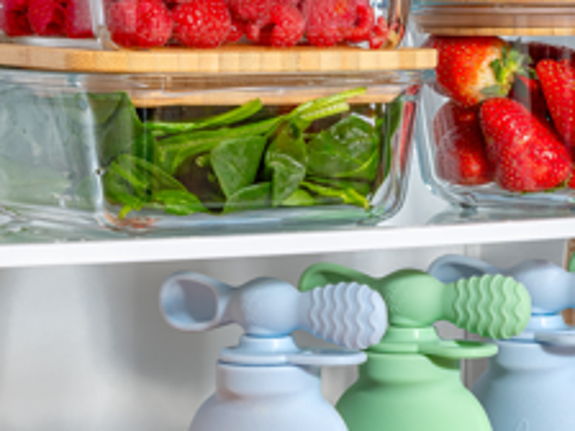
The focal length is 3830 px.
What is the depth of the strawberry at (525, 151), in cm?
140.5
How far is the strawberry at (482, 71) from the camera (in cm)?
140.6
